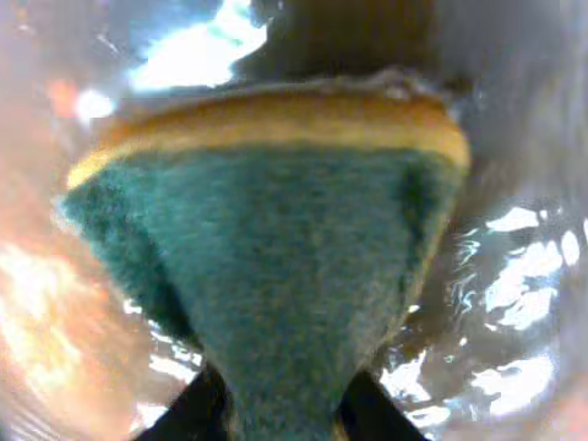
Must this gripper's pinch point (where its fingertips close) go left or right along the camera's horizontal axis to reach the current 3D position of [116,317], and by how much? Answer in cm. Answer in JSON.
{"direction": "left", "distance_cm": 3.7}

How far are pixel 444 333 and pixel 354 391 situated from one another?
0.094 feet

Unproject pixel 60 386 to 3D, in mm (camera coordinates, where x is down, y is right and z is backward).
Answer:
(43, -60, -100)

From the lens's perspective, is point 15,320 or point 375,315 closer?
point 375,315

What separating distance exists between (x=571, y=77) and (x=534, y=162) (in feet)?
0.046

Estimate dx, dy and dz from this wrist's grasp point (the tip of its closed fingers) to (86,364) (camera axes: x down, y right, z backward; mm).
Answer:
(1, -49, -2)

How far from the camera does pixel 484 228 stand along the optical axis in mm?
75

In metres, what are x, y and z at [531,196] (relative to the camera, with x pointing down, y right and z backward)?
(-0.004, 0.042, -0.072)

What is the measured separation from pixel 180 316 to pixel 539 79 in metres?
0.073

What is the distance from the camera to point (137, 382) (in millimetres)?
98

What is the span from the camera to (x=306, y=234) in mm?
64

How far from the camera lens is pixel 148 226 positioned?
0.225 feet

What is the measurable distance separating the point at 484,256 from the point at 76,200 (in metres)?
0.078

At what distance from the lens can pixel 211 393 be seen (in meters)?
0.068

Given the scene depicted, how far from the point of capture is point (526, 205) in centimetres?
7.2

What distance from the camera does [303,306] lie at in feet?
0.217

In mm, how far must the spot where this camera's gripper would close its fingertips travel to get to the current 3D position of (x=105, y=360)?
43

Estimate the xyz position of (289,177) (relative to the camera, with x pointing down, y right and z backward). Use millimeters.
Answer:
(-7, -1, -62)

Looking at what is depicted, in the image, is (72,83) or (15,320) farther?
(15,320)

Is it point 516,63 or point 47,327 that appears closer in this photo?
point 516,63

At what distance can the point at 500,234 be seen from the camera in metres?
0.075

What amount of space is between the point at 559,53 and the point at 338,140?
37 millimetres

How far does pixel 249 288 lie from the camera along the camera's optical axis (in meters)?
0.066
